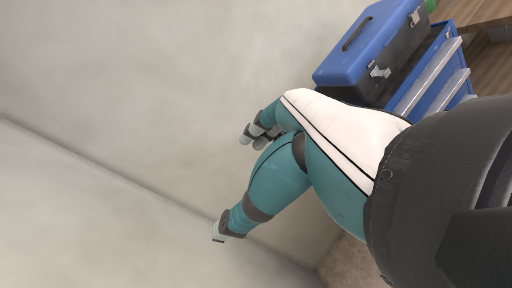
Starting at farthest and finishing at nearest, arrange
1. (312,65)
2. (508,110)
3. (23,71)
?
(312,65), (23,71), (508,110)

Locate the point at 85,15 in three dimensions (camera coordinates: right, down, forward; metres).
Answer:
(-0.581, -0.438, 0.658)

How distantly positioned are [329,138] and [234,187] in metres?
1.000

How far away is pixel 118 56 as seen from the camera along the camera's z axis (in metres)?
0.718

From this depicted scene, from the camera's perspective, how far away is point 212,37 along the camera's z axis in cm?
82.0

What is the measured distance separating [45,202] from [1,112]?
0.428 m

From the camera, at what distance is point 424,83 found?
2.138 ft

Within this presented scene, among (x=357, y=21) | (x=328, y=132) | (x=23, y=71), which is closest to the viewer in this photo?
(x=328, y=132)

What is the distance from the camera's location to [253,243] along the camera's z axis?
1145 mm

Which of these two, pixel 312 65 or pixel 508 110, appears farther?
pixel 312 65

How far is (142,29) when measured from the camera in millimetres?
725

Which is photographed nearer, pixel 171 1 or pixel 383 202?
pixel 383 202

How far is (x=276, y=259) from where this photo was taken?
1171 mm

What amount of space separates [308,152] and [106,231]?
2.207 ft

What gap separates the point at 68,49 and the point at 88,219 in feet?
1.897

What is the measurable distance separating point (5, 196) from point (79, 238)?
179mm

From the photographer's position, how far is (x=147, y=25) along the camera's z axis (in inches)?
28.66

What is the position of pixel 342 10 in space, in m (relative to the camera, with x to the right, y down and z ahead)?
(0.458, -0.707, 1.022)

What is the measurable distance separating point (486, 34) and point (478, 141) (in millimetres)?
2117

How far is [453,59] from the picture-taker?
2.393 ft

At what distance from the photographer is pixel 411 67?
0.689m

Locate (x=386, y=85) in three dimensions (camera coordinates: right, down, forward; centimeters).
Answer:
(48.5, -21.7, 71.7)

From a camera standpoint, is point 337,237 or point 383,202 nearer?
point 383,202
